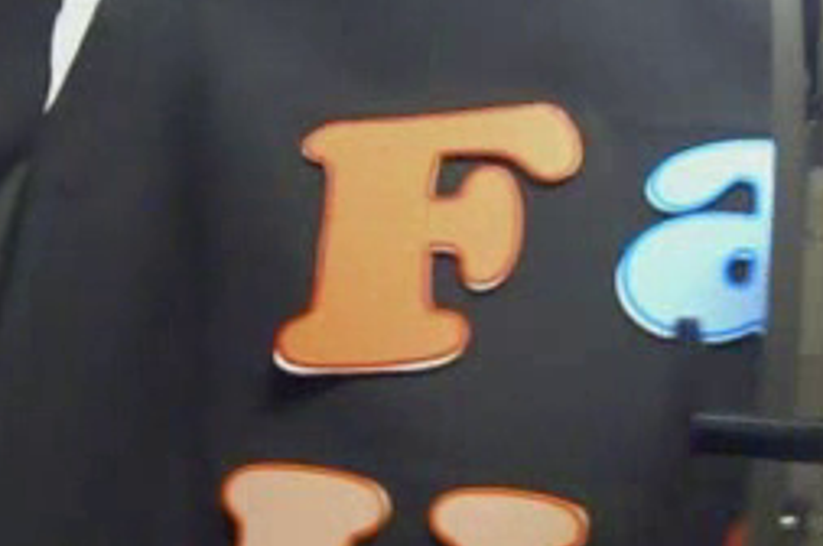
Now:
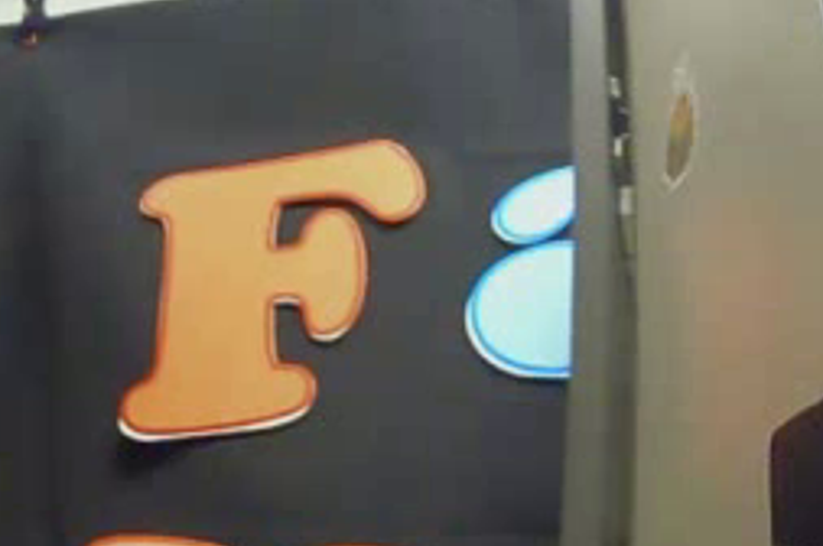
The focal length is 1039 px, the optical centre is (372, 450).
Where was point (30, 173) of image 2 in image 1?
[191, 112]
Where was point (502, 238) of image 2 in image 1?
[655, 205]
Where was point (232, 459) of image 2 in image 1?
[381, 396]
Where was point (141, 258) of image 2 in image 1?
[301, 199]
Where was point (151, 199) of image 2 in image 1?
[313, 144]
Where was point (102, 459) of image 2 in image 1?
[253, 389]
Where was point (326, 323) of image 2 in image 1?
[481, 273]
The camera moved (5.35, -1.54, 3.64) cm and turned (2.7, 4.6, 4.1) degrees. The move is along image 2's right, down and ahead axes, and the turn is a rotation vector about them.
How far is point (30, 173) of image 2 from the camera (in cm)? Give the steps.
Match in image 1: (191, 112)
Lens distortion: too large to triangulate
Depth by eye: about 102.3 cm
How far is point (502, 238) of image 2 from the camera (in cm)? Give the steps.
Match in image 1: (655, 205)
Lens distortion: too large to triangulate
Depth by eye: about 88.7 cm
